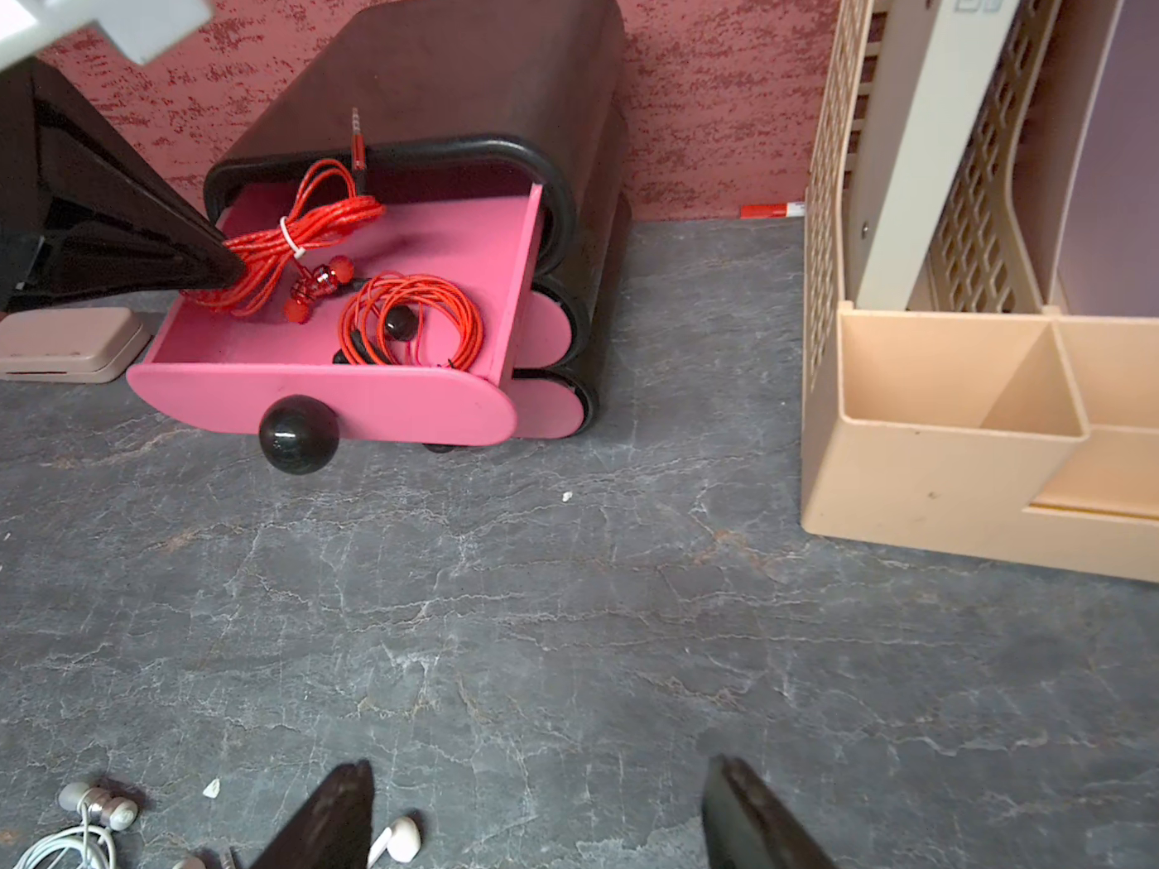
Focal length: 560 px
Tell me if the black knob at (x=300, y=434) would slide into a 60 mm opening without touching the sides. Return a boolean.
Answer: true
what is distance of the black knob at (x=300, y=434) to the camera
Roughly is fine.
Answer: about 218 mm
